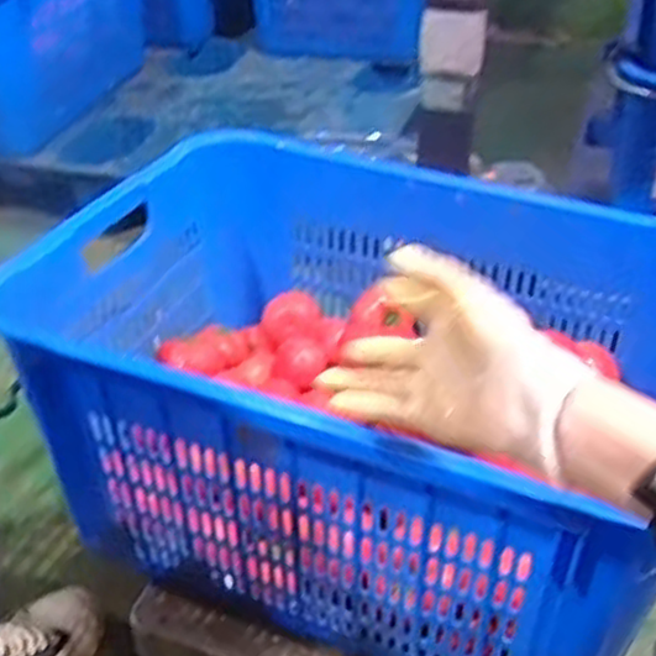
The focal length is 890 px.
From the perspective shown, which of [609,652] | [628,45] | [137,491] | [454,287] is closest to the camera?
[454,287]

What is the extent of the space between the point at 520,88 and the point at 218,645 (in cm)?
166.2

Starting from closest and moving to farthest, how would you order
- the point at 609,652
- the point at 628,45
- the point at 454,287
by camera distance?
the point at 454,287 < the point at 609,652 < the point at 628,45

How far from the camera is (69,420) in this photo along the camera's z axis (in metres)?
0.793

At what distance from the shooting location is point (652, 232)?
2.859 ft

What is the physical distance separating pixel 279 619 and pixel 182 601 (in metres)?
0.107

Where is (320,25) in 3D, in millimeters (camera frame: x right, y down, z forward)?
(-14, -649, 2059)

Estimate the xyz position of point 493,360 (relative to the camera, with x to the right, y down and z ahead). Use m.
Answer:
(0.091, 0.019, 0.486)

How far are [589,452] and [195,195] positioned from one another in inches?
27.92

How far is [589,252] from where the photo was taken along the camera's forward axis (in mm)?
911

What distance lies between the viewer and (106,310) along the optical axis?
956 millimetres

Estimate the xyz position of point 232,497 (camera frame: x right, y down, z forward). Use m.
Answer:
(-0.081, 0.147, 0.749)

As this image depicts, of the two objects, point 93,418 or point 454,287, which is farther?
point 93,418

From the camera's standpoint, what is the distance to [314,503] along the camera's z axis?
27.79 inches

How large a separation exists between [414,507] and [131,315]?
1.505 ft

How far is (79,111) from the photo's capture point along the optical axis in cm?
184.4

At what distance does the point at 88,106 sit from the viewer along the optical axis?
1.877 m

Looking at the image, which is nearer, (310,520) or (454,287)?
(454,287)

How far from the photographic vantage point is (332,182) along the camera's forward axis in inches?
40.69

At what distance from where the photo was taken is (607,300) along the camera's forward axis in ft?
3.030

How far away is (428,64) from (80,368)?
1.689 ft

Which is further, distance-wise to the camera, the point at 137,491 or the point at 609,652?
the point at 137,491

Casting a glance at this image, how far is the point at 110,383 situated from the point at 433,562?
0.296m
